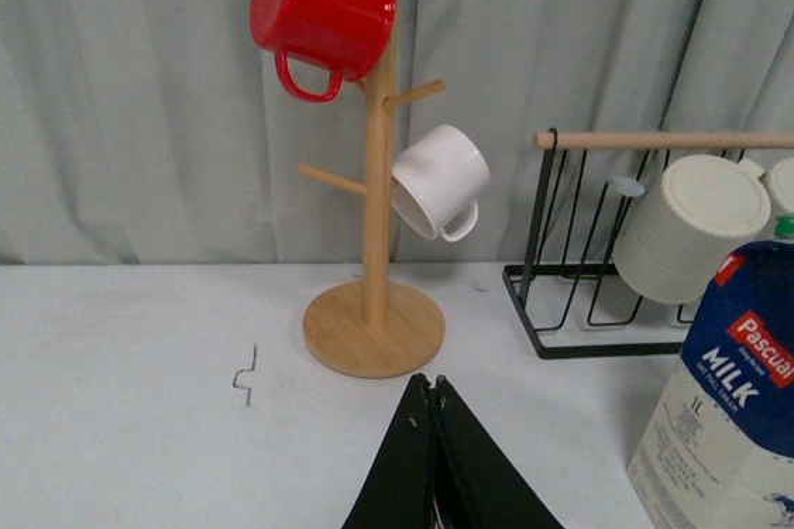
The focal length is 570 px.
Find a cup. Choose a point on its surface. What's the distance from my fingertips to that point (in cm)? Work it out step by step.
Where the fingertips would meet: at (416, 380), depth ≈ 10.2 cm
Cup: at (440, 174), depth ≈ 42.2 cm
Forward = object depth - fingertip depth = 42.2 - 10.2 = 32.0 cm
Right of the fingertips ≈ 4.6 cm
Down from the fingertips ≈ -8.7 cm
Straight-line distance = √(forward² + right² + down²) = √(32.0² + 4.6² + (-8.7)²) = 33.5 cm
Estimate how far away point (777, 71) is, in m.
0.474
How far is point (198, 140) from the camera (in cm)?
48.8
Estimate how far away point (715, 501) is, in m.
0.289
